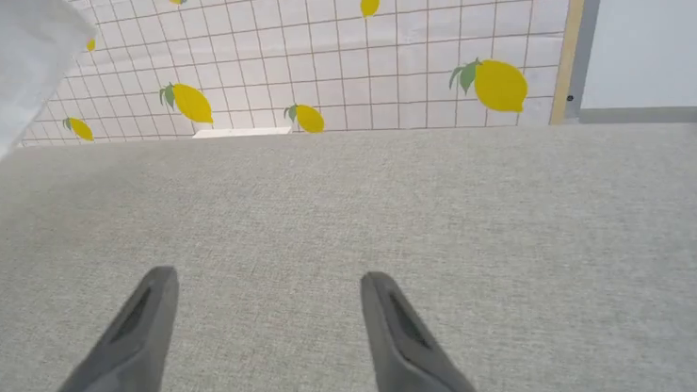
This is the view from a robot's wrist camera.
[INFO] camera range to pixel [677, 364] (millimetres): 186
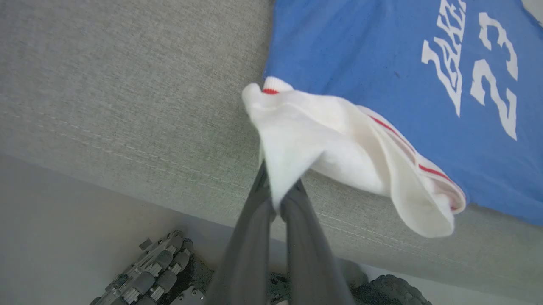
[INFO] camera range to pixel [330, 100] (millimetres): 117
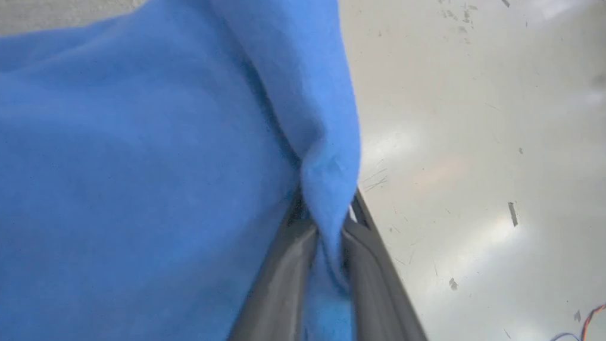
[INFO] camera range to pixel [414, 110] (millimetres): 522
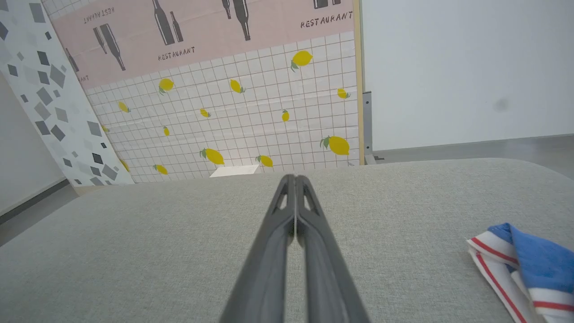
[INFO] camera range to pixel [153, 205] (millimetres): 427
